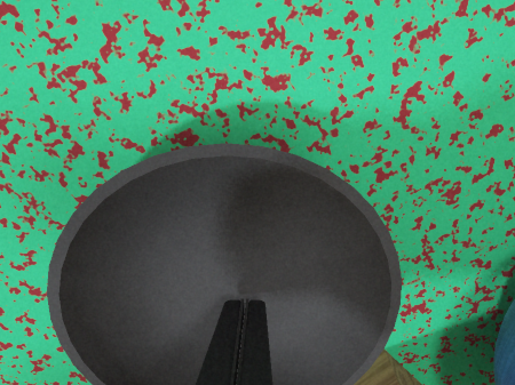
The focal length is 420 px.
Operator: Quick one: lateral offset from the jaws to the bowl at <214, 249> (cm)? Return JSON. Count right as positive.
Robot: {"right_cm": -0.9}
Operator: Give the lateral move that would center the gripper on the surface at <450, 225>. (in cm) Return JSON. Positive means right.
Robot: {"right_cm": 6.7}
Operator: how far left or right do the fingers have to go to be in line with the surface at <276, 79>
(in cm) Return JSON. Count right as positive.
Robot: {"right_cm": 1.0}
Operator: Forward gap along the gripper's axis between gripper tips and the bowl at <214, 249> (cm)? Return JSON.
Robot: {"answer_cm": 0.7}
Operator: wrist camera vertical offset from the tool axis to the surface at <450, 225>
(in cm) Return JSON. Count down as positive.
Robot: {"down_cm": -1.9}
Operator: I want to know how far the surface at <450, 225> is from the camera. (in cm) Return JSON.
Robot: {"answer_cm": 13.9}
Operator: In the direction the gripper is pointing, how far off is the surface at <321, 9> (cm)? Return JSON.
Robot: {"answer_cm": 1.4}
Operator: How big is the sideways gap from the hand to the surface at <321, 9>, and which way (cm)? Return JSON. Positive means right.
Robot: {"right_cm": 2.2}
